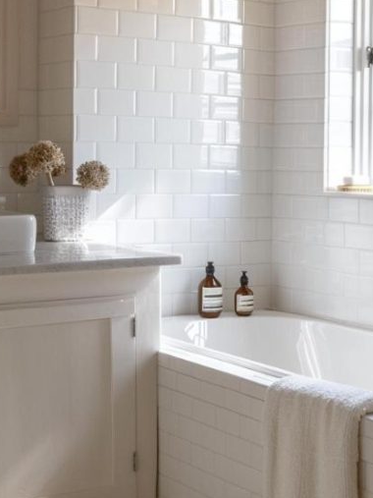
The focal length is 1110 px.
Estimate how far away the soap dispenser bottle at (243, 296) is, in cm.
452.0
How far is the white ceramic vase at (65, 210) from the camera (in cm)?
403.1
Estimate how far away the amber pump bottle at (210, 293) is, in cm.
445.3
